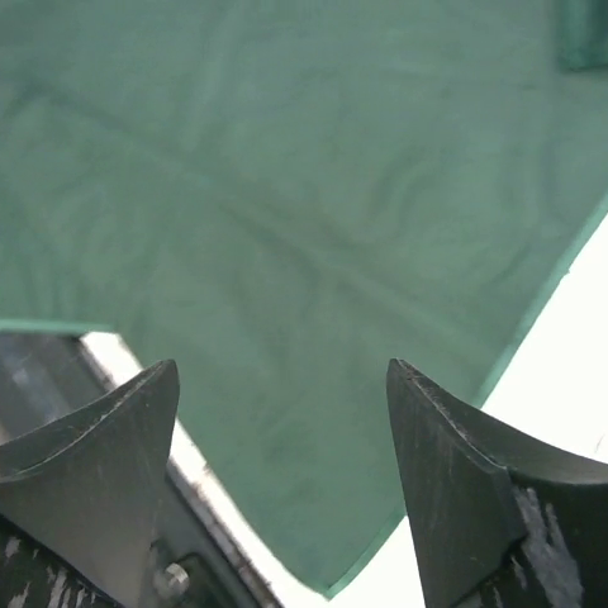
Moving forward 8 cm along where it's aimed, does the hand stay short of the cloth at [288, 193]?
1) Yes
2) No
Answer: 1) Yes
